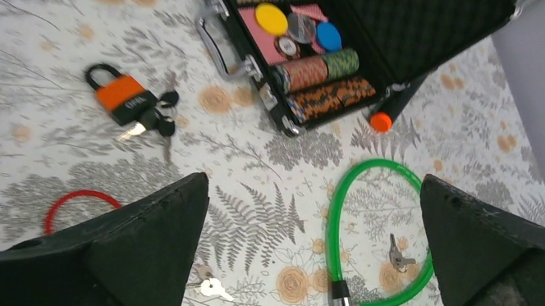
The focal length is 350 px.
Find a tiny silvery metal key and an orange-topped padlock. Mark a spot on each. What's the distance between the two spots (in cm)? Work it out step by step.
Tiny silvery metal key: at (398, 260), depth ≈ 48.2 cm
Orange-topped padlock: at (125, 98), depth ≈ 36.0 cm
Gap in the image plane ≈ 37.3 cm
Depth gap = 48.2 − 36.0 = 12.2 cm
Distance = √(gap in the image plane² + depth gap²) = √(37.3² + 12.2²) = 39.2 cm
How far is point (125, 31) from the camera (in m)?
0.413
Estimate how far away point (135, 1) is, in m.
0.436
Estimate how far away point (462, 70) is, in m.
0.779
